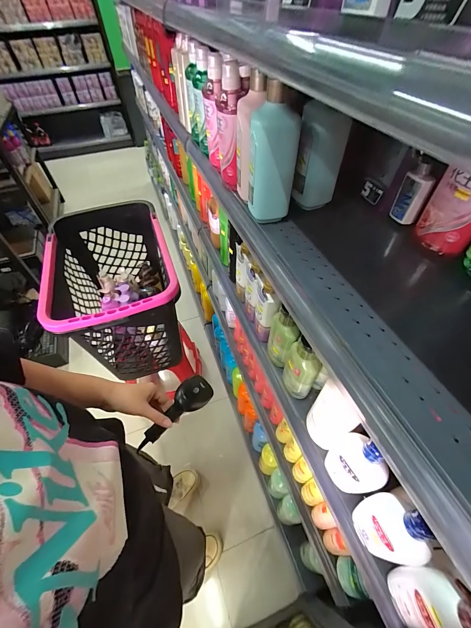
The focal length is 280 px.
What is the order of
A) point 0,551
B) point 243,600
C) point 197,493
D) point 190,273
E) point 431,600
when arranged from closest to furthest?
1. point 0,551
2. point 431,600
3. point 243,600
4. point 197,493
5. point 190,273

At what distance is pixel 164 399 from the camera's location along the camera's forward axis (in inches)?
22.66

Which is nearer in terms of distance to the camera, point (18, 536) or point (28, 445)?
point (18, 536)

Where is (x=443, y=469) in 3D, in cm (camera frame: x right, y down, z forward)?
(22.1, 16.5, 29.3)

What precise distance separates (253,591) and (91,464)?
1.127m

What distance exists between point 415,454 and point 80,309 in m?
1.003

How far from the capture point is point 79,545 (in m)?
0.234

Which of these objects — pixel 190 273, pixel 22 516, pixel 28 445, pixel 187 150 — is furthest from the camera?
pixel 190 273

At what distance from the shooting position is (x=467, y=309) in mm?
488

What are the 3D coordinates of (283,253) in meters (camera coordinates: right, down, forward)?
(0.090, -0.114, 0.517)

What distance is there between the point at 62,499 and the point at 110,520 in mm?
63

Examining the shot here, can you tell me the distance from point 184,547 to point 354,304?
2.156 ft

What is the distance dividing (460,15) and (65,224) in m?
1.175

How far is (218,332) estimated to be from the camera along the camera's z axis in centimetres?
134.6

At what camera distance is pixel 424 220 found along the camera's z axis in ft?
1.617

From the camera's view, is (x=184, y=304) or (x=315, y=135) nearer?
(x=315, y=135)

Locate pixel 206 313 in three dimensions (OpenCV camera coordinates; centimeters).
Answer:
(-16.7, -0.6, 157.9)

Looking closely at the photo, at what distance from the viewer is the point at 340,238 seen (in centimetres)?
65.8

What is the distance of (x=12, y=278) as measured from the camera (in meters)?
1.770

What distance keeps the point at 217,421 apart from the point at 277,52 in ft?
4.593

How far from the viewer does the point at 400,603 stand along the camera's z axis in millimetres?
426

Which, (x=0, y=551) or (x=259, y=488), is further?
(x=259, y=488)

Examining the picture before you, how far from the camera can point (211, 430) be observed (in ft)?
4.578
